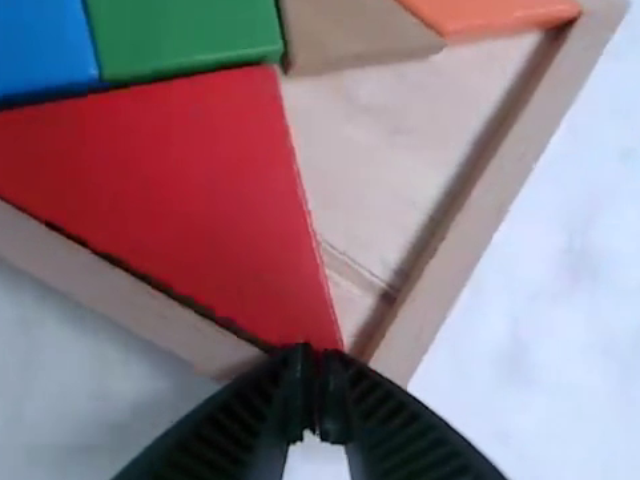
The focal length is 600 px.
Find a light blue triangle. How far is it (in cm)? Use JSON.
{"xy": [19, 45], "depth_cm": 12.3}
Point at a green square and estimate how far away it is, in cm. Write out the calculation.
Pixel: (159, 25)
Edges: (92, 29), (280, 29)
Apparent size = 280 - 92 = 188 px
True size ~ 4.0 cm
Distance from the camera = focal length * true size / apparent size = 600 * 4.0 / 188 = 12.8 cm
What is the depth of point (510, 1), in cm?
14.9
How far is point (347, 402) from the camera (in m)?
0.113
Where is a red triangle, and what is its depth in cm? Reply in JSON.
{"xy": [173, 176], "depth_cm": 12.8}
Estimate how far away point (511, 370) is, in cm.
15.4
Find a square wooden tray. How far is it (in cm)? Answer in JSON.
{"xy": [418, 152], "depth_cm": 14.9}
